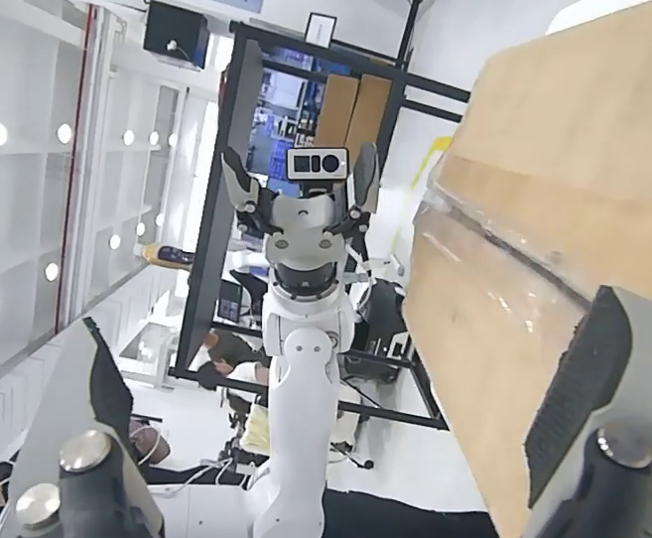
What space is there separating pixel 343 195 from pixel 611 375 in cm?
35.5

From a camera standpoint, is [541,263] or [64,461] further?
[541,263]

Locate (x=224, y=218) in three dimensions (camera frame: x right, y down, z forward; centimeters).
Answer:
(-21.7, -10.3, 105.3)

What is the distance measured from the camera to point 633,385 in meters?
0.075

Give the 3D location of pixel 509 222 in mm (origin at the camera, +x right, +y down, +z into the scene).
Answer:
(108, -26, 275)

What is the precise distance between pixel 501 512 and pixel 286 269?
0.919ft

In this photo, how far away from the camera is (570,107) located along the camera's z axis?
24.1cm

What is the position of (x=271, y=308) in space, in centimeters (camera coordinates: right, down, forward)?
(-5.7, 4.3, 51.1)

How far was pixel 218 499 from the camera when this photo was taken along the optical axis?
59.4 cm

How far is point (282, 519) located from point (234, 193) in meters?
0.402

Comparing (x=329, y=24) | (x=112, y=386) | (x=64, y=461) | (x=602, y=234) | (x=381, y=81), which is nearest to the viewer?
(x=64, y=461)

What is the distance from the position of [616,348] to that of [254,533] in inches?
23.75

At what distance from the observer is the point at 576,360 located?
0.089 meters

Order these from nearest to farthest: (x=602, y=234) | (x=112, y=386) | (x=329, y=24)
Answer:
(x=112, y=386)
(x=602, y=234)
(x=329, y=24)

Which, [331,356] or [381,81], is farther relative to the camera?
[381,81]

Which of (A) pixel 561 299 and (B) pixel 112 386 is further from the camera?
(A) pixel 561 299

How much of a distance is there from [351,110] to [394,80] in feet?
0.338

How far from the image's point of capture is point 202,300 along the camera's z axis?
105.1 cm

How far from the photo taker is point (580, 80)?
23.8 cm

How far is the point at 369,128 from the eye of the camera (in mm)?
964

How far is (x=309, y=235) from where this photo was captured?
42.4cm

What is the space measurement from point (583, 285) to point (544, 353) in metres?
0.042

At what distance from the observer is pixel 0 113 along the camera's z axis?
442.7cm
